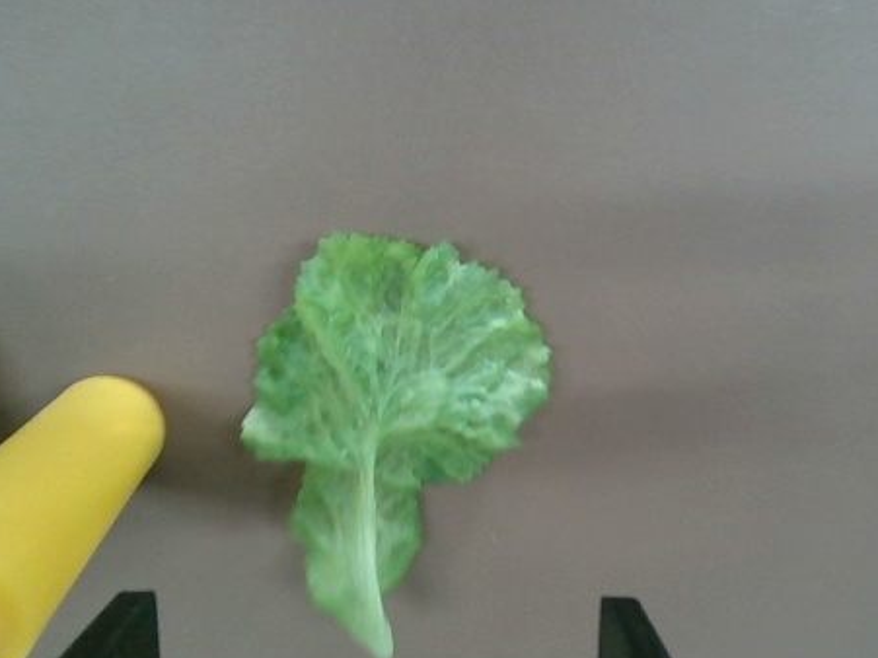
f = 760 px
[request] Give the lettuce leaf's coordinates in the camera frame, in centimeters, with axes x right, y forward, z up.
[reply] -1.2, 30.2, -0.8
